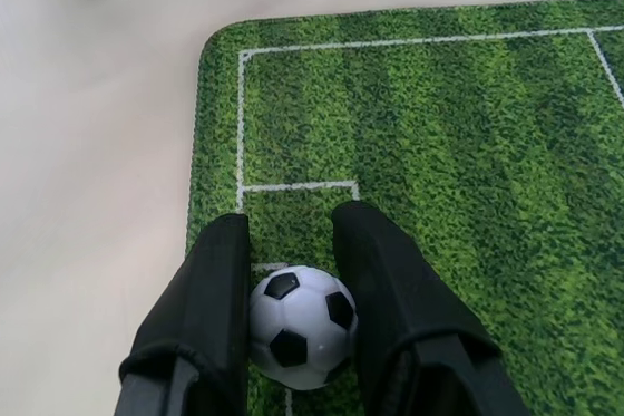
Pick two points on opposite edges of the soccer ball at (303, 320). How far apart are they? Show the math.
Physical size ≈ 2.2 cm
Opposite edges: (303, 265), (303, 390)
Size in pixels = 390 − 265 = 125 px
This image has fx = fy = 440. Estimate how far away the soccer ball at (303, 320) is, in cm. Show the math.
Distance from the camera = focal length × physical size / size in pixels = 440 × 2.2 / 125 = 7.7 cm
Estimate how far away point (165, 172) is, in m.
0.121
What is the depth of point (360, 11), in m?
0.142
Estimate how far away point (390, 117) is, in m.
0.122
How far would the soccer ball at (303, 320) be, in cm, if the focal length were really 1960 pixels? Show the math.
Distance from the camera = focal length × physical size / size in pixels = 1960 × 2.2 / 125 = 34.5 cm
